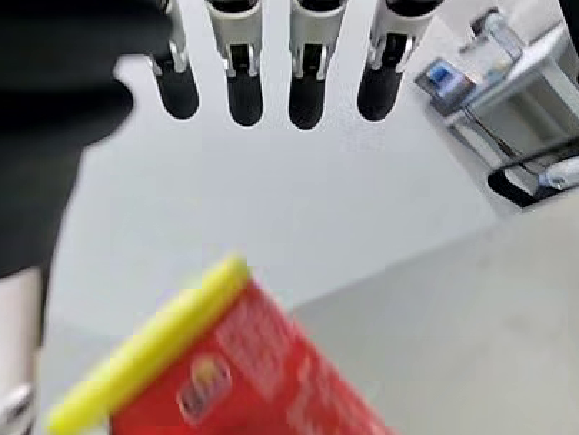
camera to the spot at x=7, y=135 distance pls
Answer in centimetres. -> 4.8 cm.
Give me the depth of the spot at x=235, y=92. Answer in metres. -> 0.191 m.
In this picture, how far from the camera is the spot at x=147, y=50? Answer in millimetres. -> 58 mm.
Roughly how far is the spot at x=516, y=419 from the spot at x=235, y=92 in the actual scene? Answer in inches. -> 10.8 in.
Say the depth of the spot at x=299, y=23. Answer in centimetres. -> 14.9 cm.
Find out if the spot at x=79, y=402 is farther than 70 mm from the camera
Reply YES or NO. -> YES.
